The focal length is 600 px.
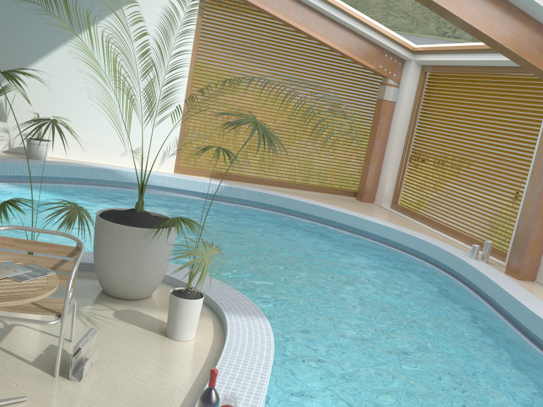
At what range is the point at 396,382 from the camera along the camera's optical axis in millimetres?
4845

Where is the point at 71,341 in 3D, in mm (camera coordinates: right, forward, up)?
(-1324, 3988, -916)

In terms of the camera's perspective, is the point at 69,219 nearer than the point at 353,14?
Yes

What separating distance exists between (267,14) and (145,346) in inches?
345

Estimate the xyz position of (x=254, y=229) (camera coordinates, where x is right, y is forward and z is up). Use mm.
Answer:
(-266, 9496, -408)

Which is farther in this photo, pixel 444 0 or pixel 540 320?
pixel 444 0

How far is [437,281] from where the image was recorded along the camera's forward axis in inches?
328

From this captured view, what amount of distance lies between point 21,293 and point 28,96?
8.81m

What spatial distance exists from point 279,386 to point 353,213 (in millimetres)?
6439

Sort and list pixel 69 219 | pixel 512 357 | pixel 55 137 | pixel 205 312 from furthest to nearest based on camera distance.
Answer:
pixel 55 137
pixel 512 357
pixel 205 312
pixel 69 219

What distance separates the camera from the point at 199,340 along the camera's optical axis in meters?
4.36

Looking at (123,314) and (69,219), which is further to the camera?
(123,314)

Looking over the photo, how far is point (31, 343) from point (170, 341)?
909mm

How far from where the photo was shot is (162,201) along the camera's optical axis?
10.3 metres

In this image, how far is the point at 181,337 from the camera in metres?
4.29

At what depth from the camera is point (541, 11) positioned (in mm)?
7013

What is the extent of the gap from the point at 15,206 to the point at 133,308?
117 cm

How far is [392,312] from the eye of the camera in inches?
260

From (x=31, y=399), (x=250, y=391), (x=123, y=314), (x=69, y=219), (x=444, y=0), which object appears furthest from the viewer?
(x=444, y=0)

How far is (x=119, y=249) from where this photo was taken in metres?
4.69

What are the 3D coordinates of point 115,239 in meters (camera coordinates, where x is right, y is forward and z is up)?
(-1.21, 4.68, -0.28)

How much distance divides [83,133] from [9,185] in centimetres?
206

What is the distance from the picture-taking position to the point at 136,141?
450 inches
